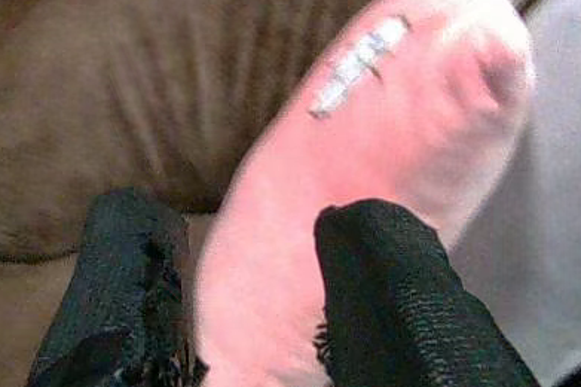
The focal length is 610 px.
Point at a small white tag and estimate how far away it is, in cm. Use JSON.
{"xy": [358, 60], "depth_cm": 41.3}
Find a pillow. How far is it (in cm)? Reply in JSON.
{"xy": [407, 112], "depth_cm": 34.3}
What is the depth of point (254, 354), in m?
0.46
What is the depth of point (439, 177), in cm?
33.7
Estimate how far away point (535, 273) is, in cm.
42.3
